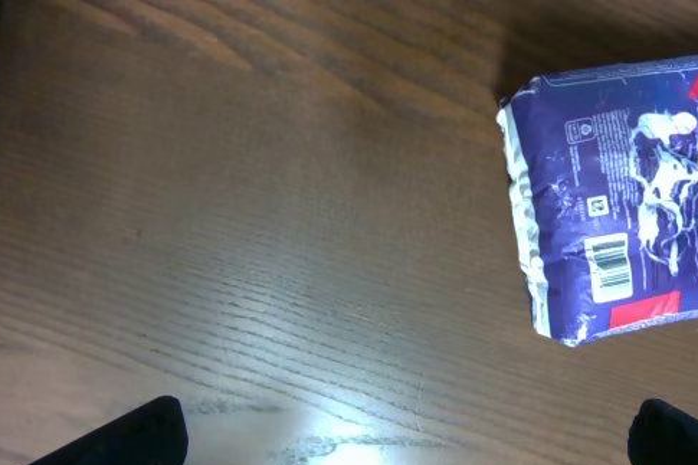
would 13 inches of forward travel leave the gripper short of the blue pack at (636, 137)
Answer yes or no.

no

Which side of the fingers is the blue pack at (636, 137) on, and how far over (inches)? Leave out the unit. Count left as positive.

-4.1

